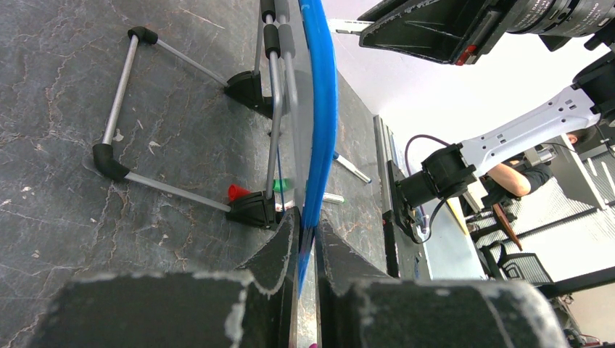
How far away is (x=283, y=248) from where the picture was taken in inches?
3.75

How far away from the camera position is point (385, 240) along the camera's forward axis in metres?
0.499

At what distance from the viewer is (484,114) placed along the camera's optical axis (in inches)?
33.86

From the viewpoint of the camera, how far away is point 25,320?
0.443 feet

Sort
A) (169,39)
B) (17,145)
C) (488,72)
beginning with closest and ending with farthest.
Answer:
(17,145)
(169,39)
(488,72)

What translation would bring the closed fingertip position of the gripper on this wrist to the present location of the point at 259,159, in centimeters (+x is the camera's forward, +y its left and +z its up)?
(18.0, 5.3, 3.5)

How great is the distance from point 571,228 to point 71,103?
3624 mm

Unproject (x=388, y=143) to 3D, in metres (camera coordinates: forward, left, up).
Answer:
(0.804, -0.193, 0.081)

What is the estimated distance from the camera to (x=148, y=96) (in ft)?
0.817

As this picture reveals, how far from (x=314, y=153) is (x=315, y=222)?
0.113 feet

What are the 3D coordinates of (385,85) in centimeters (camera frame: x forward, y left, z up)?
(83.1, -19.2, 23.8)

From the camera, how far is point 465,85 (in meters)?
0.812

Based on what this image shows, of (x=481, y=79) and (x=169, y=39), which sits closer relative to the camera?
(x=169, y=39)

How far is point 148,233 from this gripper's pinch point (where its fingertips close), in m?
0.113

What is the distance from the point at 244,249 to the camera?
0.252 metres

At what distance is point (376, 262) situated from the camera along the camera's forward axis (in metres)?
0.429

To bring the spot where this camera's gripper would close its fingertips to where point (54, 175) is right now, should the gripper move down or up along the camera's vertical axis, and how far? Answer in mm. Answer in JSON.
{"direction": "up", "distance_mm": 18}

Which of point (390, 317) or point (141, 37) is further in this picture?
point (141, 37)

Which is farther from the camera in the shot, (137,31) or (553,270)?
(553,270)

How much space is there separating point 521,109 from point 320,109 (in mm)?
958

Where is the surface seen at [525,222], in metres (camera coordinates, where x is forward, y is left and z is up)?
(2.917, -1.992, -0.445)

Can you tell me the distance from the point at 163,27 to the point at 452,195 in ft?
1.703

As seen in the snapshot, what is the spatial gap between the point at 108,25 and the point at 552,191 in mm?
3427

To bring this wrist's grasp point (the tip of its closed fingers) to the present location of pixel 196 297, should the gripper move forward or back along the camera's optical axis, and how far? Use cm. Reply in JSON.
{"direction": "back", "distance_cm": 11.6}

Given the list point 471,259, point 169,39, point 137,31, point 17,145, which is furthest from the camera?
point 471,259

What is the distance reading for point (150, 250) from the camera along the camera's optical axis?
0.630 feet

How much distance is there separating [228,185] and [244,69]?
18.7 cm
